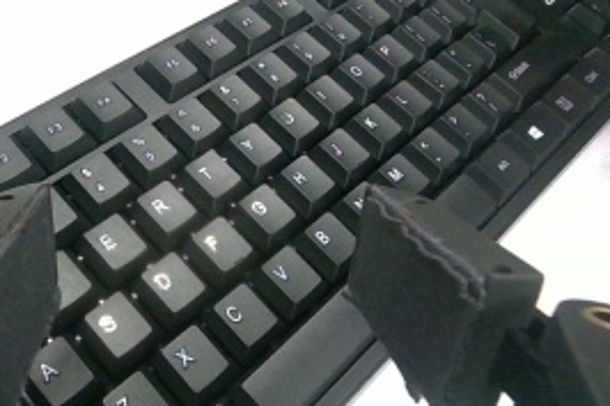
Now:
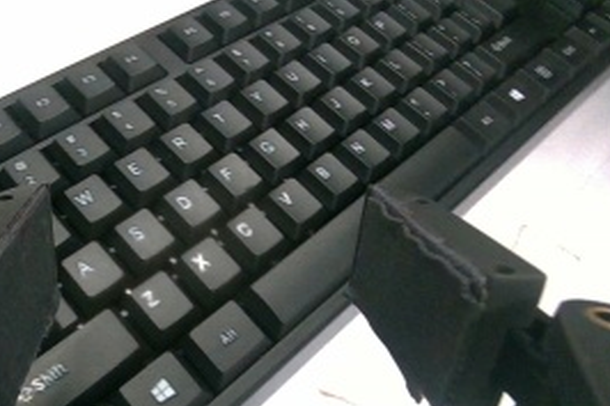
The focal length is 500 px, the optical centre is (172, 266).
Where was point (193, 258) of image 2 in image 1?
[175, 352]
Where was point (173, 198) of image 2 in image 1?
[151, 277]
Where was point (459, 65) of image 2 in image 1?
[473, 98]
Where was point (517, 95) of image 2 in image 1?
[535, 132]
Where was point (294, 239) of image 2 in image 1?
[290, 321]
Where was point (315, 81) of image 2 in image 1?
[313, 123]
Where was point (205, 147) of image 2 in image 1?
[188, 211]
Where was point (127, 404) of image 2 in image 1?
out of view
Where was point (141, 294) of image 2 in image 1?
[114, 401]
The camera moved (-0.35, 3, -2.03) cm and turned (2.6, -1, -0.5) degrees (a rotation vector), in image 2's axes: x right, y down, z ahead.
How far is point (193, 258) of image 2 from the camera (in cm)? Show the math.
Same point in image 1: (175, 352)
Lens distortion: small
With the camera's turn undone = (175, 352) rotated by (-2.6, 1, 0.5) degrees = (183, 376)
Parallax in y = 376 - 258 = 118 px
Pixels from centre = 376 - 266 = 110 px
Depth = (focal length * move down - pixels from centre * move ahead) / parallax = (500 * 3 - 110 * (-2.03)) / 118 = (1500 - (-223.3)) / 118 = 1723.3 / 118 = 14.6 cm
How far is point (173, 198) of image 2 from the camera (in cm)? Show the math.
Same point in image 1: (151, 277)
Lens distortion: small
With the camera's turn undone = (151, 277) rotated by (-2.6, 1, 0.5) degrees = (160, 300)
Parallax in y = 300 - 198 = 102 px
Pixels from centre = 300 - 266 = 34 px
Depth = (focal length * move down - pixels from centre * move ahead) / parallax = (500 * 3 - 34 * (-2.03)) / 102 = (1500 - (-69.02)) / 102 = 1569.02 / 102 = 15.4 cm
